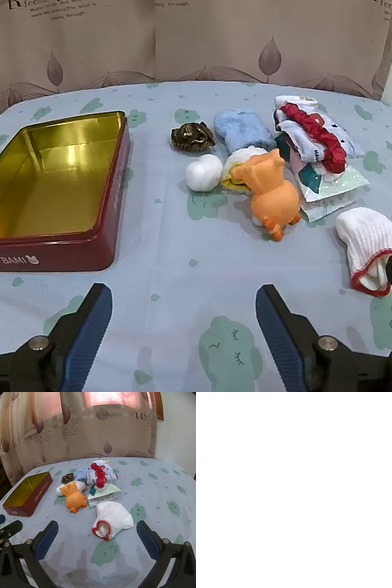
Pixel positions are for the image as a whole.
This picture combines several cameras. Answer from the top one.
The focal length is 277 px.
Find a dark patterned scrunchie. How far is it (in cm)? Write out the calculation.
Pixel: (191, 136)
Edge pixels: (170, 140), (212, 135)
Apparent size = √((212 - 170)² + (140 - 135)²) = 42 px
True size ≈ 6.0 cm
Depth = focal length · true size / apparent size = 277 · 6.0 / 42 = 39.6 cm
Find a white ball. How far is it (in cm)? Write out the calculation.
Pixel: (204, 179)
Edge pixels: (204, 155), (204, 192)
Apparent size = 192 - 155 = 37 px
True size ≈ 4.2 cm
Depth = focal length · true size / apparent size = 277 · 4.2 / 37 = 31.4 cm
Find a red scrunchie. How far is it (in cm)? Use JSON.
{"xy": [316, 134], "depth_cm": 29.1}
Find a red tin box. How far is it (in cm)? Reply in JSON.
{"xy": [43, 195], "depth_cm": 32.6}
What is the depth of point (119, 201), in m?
0.293
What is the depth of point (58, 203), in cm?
31.5
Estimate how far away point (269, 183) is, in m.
0.244
